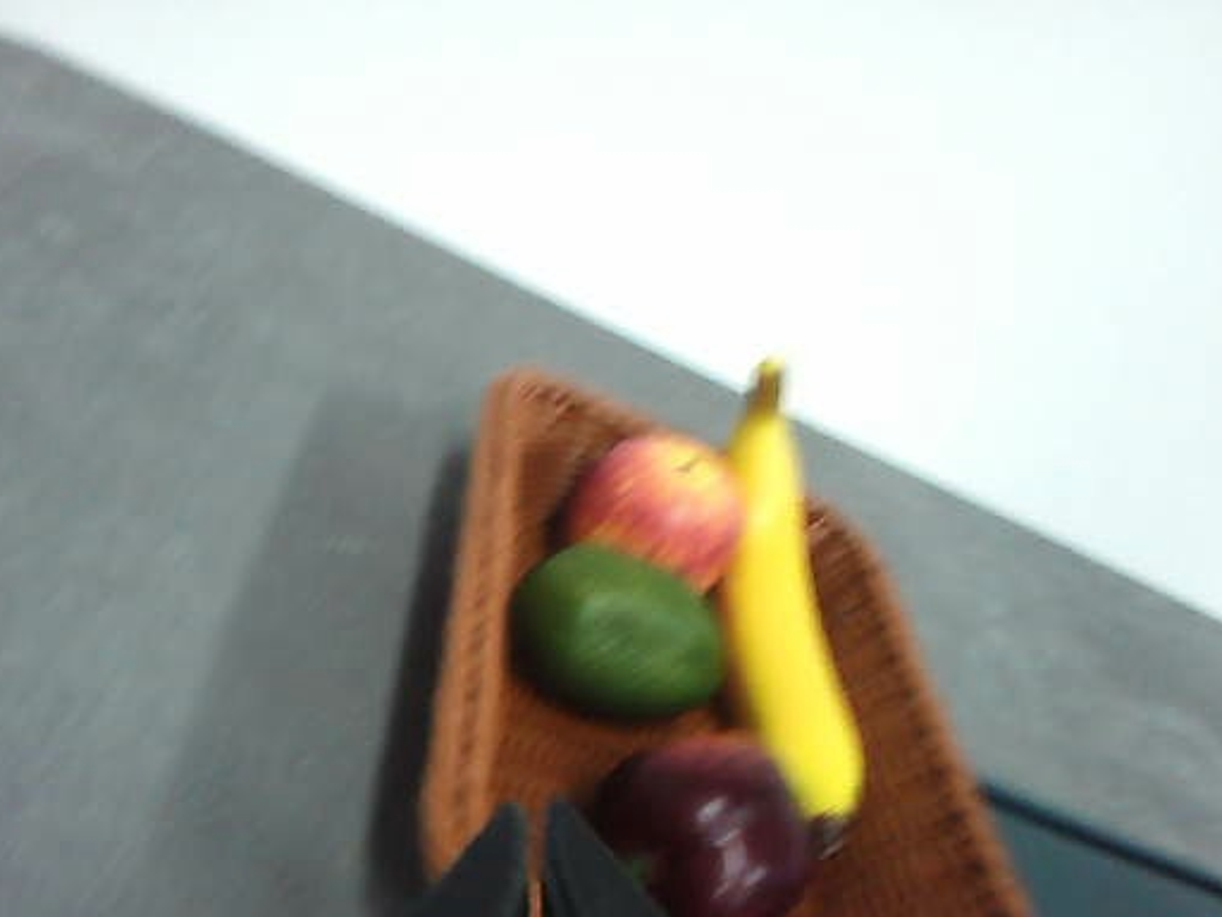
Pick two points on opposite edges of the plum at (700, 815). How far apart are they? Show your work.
Real size ≈ 5.7 cm
Endpoints: (646, 753), (786, 913)
Apparent size = √((786 − 646)² + (913 − 753)²) = 213 px
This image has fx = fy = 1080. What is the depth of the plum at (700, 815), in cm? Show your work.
Depth = focal length × real size ÷ apparent size = 1080 × 5.7 ÷ 213 = 28.9 cm
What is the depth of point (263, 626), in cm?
36.6
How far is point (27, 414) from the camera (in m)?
0.394
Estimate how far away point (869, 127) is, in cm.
68.3
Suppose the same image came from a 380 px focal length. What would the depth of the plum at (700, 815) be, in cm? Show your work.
Depth = focal length × real size ÷ apparent size = 380 × 5.7 ÷ 213 = 10.2 cm
